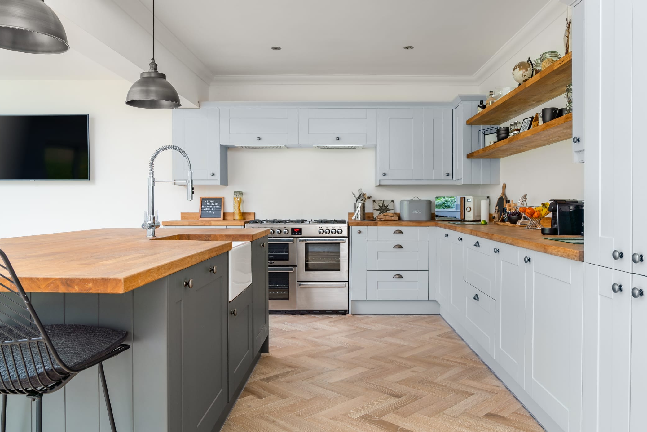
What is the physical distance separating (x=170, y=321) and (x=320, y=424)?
3.66 feet

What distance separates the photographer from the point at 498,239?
2375mm

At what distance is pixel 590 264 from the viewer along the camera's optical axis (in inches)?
61.4

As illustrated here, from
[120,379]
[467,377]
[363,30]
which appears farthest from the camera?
[363,30]

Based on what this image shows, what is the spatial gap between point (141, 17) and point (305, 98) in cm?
197

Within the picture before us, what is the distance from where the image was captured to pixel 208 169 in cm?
455

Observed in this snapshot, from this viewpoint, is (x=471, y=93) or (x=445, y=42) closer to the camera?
(x=445, y=42)

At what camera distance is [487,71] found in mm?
4297

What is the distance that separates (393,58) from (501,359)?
9.85 feet

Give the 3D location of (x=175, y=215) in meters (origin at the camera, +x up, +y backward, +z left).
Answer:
(0.01, -4.90, 1.72)

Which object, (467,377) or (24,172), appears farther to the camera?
(24,172)

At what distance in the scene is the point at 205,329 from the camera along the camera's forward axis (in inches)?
68.0

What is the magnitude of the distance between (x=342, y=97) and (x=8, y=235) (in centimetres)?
416

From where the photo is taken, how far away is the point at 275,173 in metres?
4.83

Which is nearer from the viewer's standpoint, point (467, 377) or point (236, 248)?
point (236, 248)

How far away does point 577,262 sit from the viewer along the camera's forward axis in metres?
1.64

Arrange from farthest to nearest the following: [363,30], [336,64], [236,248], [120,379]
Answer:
1. [336,64]
2. [363,30]
3. [236,248]
4. [120,379]

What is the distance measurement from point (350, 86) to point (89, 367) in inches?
161

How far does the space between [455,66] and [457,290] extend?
8.02ft

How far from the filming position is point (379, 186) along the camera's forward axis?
4.77m

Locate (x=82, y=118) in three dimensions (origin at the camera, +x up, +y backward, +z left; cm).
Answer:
(109, -478, 271)

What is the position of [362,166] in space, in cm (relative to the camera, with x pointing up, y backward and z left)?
(58, -477, -45)

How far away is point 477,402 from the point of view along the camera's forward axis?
89.7 inches
